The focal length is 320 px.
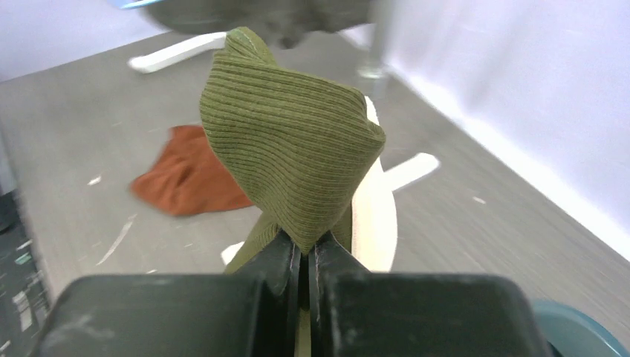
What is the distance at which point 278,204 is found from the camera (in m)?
0.099

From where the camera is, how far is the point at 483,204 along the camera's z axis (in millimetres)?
531

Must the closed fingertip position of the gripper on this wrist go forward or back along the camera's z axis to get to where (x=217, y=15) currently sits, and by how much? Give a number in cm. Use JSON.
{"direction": "forward", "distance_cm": 26.0}

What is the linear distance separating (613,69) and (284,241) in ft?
1.813

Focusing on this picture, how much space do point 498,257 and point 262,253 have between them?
0.496 metres

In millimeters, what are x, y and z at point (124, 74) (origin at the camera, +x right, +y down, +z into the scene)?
(-378, -218, 645)

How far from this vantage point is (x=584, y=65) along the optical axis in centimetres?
45.1

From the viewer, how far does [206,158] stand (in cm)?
47.3

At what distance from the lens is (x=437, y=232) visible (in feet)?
1.631

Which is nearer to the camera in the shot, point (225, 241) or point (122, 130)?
point (225, 241)

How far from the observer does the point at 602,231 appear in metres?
0.513

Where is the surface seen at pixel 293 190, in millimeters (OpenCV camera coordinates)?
(-5, 2, 93)

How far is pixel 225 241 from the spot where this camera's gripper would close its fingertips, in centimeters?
34.6

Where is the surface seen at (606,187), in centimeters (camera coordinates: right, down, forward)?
(46.2, 0.8, 49.7)

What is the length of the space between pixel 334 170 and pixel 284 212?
21 mm

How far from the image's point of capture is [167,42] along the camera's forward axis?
71.2cm

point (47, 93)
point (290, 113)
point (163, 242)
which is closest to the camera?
point (290, 113)

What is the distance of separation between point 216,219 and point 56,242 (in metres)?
0.222

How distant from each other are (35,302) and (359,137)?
20.00 inches

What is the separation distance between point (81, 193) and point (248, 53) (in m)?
0.525

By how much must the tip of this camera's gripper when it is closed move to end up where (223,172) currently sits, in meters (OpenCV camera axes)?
(-0.125, -0.033, 0.323)

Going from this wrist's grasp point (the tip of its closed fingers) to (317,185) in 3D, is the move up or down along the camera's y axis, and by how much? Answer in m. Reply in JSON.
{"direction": "up", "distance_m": 0.017}

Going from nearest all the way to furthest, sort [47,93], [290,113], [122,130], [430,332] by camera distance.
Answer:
[430,332], [290,113], [122,130], [47,93]

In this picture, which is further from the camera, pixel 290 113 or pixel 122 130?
pixel 122 130

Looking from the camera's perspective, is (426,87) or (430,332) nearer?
(430,332)

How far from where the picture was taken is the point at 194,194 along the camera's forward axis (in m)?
0.457

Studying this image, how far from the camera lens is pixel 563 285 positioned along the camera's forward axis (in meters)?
0.464
